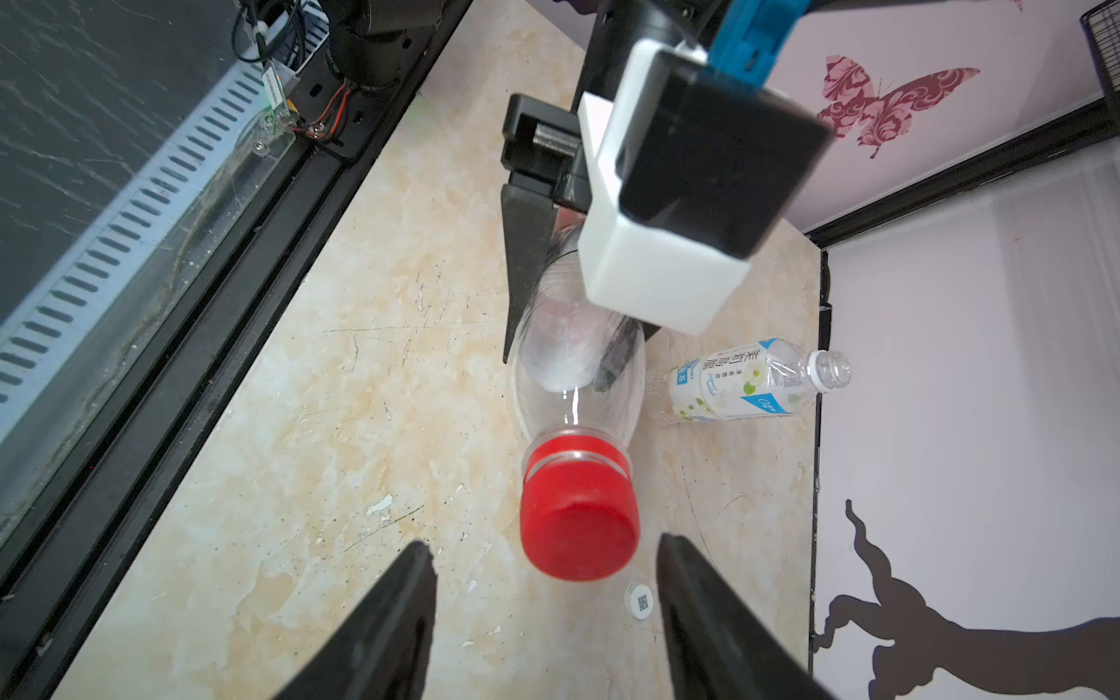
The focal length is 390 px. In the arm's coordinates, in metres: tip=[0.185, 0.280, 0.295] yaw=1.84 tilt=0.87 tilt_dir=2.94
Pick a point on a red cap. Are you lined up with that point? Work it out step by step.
Red cap: at (579, 527)
Going straight down, the gripper lands at: (532, 552)
Error right in the image ≈ 0.009 m
Error up in the image ≈ 0.007 m
Image right, in the arm's axes = (cos(yaw), sin(yaw)) = (cos(1.84), sin(1.84)) = (-0.266, 0.964)
Image up, in the arm's axes = (-sin(yaw), cos(yaw)) = (-0.964, -0.266)
Move = error right × image right + error up × image up = 0.009 × (-0.266, 0.964) + 0.007 × (-0.964, -0.266) = (-0.009, 0.007) m
New position = tip + move = (0.185, 0.280) + (-0.009, 0.007) = (0.176, 0.287) m
Length of the move = √((-0.009)² + 0.007²) = 0.011 m
Lined up (within 0.02 m)? 0.011 < 0.02, so yes
